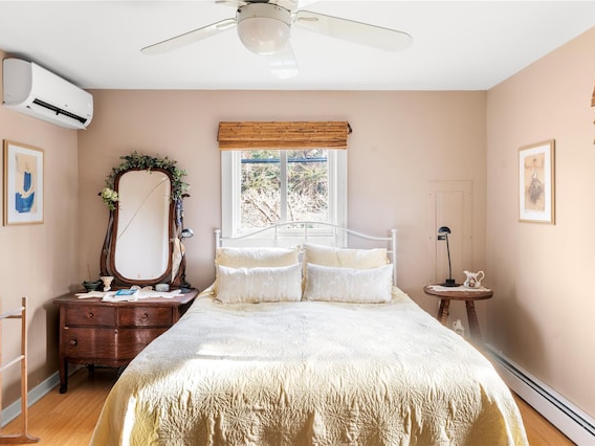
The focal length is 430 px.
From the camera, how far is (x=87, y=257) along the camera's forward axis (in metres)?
3.81

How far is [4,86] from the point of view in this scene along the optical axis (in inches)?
112

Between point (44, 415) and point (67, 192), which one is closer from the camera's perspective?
point (44, 415)

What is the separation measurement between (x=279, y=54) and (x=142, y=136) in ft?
6.92

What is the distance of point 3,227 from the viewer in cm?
286

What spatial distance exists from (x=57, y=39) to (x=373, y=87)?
95.2 inches

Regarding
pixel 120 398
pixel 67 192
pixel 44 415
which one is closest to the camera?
pixel 120 398

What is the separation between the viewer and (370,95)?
12.6 ft

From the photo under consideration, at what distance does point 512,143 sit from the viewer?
3.47 m

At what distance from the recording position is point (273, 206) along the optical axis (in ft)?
13.0

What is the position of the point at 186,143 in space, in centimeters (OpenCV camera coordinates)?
(-99, -71, 383)

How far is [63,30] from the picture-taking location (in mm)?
2558

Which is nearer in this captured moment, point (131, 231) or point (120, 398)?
point (120, 398)

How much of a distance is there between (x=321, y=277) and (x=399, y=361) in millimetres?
1319

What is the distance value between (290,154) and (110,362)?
7.47ft

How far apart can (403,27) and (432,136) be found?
1.51 m

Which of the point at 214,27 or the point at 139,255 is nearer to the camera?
the point at 214,27

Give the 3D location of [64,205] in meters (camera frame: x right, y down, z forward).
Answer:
(-1.96, -0.15, 3.61)

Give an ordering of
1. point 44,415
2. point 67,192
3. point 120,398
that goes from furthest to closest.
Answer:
point 67,192, point 44,415, point 120,398

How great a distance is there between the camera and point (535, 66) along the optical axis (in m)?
3.13

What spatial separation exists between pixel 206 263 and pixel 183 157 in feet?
3.17

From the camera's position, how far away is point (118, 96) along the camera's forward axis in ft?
12.5

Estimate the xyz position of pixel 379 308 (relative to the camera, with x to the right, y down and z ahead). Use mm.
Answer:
(579, 602, 3030)
